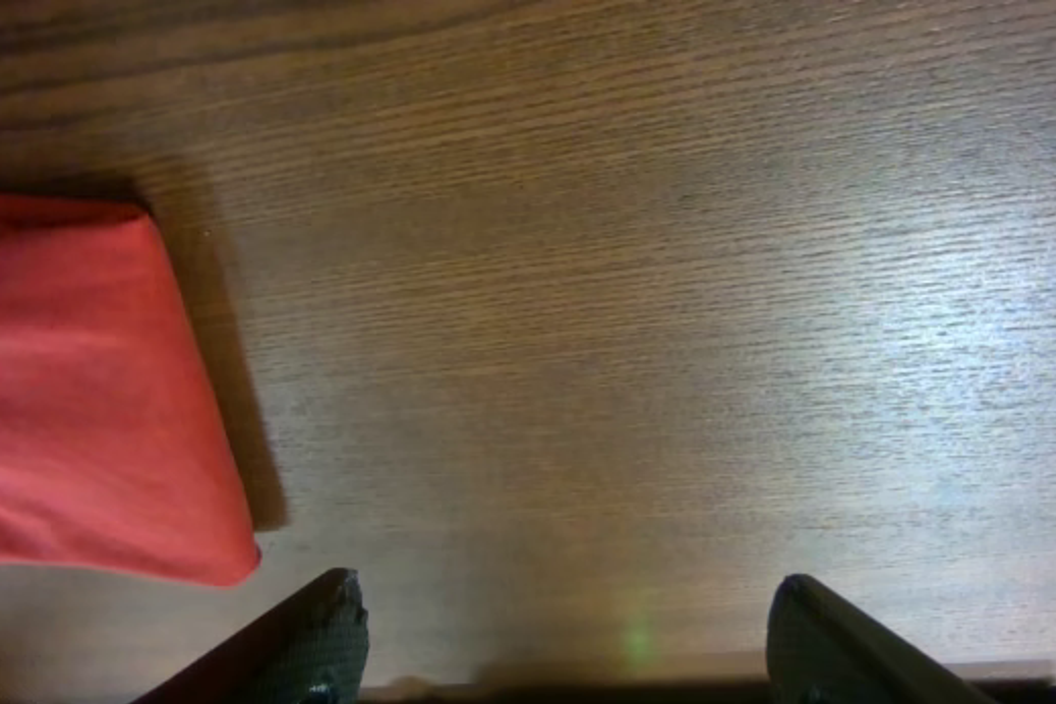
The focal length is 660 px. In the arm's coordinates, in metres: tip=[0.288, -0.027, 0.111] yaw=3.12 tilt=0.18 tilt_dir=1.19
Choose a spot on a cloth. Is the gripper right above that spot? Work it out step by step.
Cloth: pixel (80, 477)
Going straight down, the gripper lands at: (594, 252)
Gap right in the picture ≈ -0.182 m
Gap up in the picture ≈ -0.084 m
Picture right, in the arm's axes = (cos(yaw), sin(yaw)) = (cos(3.12), sin(3.12)) = (-1.000, 0.022)
Picture up, in the arm's axes = (-sin(yaw), cos(yaw)) = (-0.022, -1.000)
Move = gap right · picture right + gap up · picture up = -0.182 · (-1.000, 0.022) + (-0.084) · (-0.022, -1.000) = (0.184, 0.080) m
New position = tip + move = (0.288, -0.027) + (0.184, 0.080) = (0.472, 0.053) m
Length of the move = √(0.184² + 0.080²) = 0.201 m
Lined up (within 0.02 m)? 0.201 ≥ 0.02, so no
